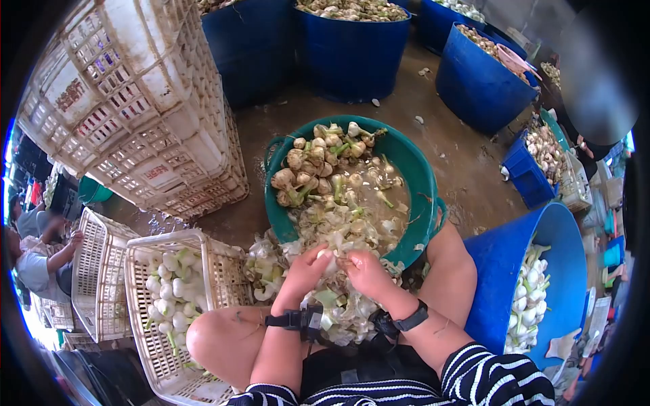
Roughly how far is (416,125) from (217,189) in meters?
0.991

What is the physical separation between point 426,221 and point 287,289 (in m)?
0.498

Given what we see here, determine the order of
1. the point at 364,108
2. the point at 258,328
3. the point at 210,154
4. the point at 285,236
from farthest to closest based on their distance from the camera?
the point at 364,108 → the point at 285,236 → the point at 210,154 → the point at 258,328

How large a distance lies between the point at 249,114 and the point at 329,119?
494 millimetres

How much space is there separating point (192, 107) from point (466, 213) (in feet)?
3.493

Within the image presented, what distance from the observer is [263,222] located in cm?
76.3

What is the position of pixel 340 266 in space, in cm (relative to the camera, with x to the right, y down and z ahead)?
(3.6, 11.4, 37.5)

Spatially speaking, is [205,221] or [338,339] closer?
[338,339]

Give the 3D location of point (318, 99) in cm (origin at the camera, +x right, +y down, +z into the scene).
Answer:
(-1.8, -54.7, 97.6)

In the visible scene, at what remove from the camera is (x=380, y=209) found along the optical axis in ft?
2.330

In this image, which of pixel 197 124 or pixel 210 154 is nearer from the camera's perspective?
pixel 197 124

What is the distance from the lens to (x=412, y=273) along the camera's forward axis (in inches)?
27.38

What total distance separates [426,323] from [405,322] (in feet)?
0.126

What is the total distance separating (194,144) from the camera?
0.388m

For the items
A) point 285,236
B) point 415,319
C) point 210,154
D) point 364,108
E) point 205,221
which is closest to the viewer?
point 415,319

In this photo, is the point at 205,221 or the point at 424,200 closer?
the point at 424,200

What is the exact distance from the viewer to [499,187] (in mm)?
880

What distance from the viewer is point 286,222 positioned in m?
0.639

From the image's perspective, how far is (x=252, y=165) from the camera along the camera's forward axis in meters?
0.845

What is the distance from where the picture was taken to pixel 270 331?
30.5 centimetres

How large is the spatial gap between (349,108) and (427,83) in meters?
0.700

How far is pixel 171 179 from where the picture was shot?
450 millimetres

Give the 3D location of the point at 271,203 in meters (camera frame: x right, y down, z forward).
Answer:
(-0.148, -0.006, 0.599)
